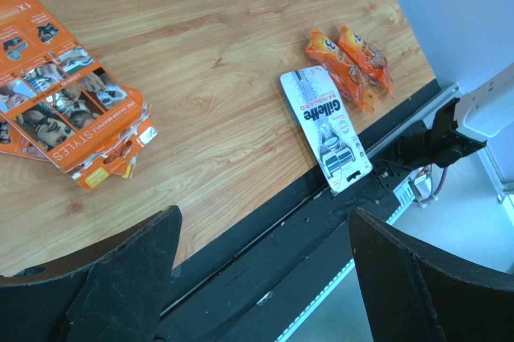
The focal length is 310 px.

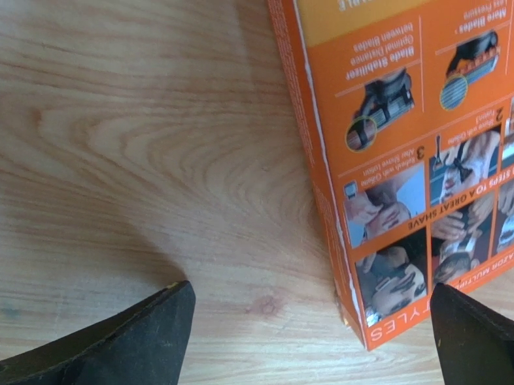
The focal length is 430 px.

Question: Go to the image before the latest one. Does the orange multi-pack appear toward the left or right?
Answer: left

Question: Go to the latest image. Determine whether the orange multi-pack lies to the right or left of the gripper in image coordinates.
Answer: right

